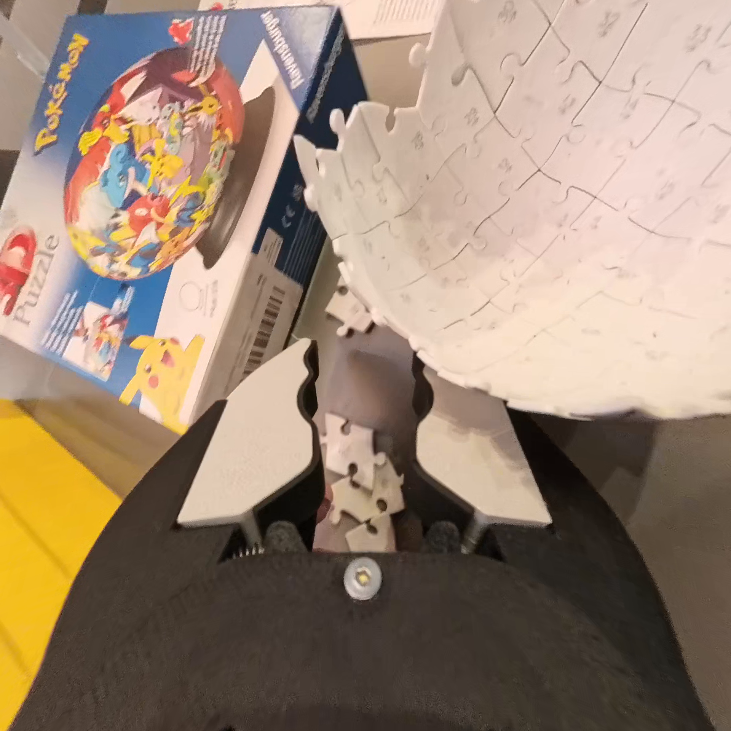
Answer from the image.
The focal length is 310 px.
(1) Could you estimate how far the point at 334,50 is from the camera (centimetres)? Reply in plain English.
Solution: 13.3 centimeters or so.
(2) camera to the point at 501,429 distance pls
In centimetres, please. Reply in plain English.
Solution: Depth: 8.1 centimeters.
(3) Can you estimate how far the point at 399,423 is from the point at 446,455 (centimetres)? Reply in plain English.
Solution: That's roughly 7.5 centimeters.
